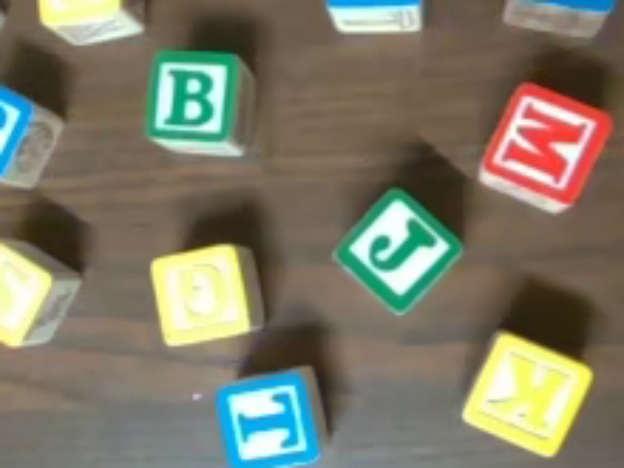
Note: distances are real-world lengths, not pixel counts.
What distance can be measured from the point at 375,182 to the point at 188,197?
0.224 ft

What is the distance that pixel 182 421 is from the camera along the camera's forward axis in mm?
337

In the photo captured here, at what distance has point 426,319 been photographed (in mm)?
327

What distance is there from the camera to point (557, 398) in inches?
11.43

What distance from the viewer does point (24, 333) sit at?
31.7cm

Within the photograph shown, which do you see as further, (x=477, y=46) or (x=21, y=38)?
(x=21, y=38)

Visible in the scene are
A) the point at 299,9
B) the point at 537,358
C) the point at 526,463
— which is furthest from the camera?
the point at 299,9

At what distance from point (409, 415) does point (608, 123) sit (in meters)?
0.12

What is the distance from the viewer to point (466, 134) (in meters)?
0.33

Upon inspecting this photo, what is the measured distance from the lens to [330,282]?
1.091 ft

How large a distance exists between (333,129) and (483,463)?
0.13 metres

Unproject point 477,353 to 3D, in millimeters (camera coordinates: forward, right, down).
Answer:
(324, 56, 41)

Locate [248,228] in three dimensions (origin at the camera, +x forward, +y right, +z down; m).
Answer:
(0.338, -0.024, -0.002)

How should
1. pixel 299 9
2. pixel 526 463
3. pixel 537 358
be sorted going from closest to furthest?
pixel 537 358
pixel 526 463
pixel 299 9

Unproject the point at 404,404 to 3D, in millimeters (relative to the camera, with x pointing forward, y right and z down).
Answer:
(326, 32, 60)

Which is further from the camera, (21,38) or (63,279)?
(21,38)

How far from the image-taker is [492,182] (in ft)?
1.02

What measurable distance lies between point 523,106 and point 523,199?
0.04 m

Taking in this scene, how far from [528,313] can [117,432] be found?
6.10 inches

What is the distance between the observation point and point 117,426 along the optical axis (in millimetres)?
340

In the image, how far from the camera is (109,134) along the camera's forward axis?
0.35m

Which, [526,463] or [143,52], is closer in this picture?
[526,463]

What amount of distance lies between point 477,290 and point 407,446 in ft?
0.20
